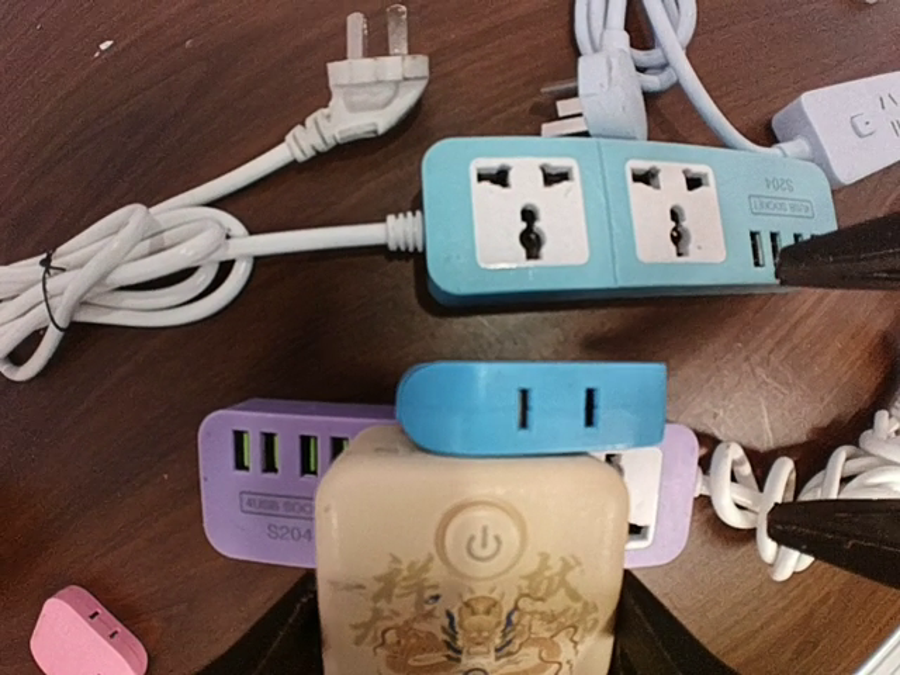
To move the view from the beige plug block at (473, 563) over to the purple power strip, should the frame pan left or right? Left
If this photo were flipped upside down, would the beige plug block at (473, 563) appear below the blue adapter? No
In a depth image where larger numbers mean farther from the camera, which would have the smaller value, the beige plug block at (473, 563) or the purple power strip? The beige plug block
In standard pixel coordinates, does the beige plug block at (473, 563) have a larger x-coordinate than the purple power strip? Yes
